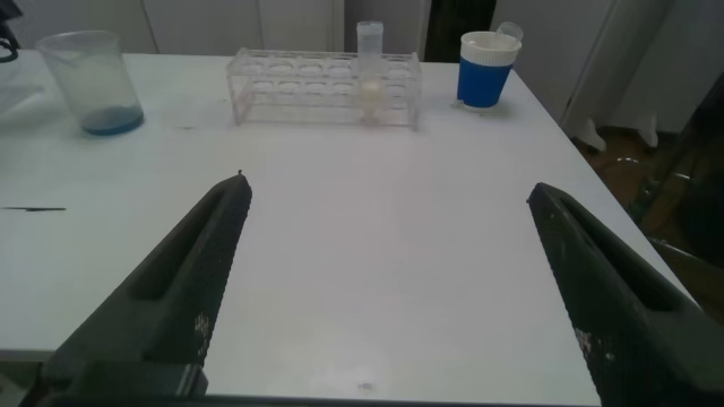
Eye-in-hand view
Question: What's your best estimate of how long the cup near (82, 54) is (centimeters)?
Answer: 12.0 centimeters.

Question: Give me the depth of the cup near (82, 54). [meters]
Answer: 0.391 meters.

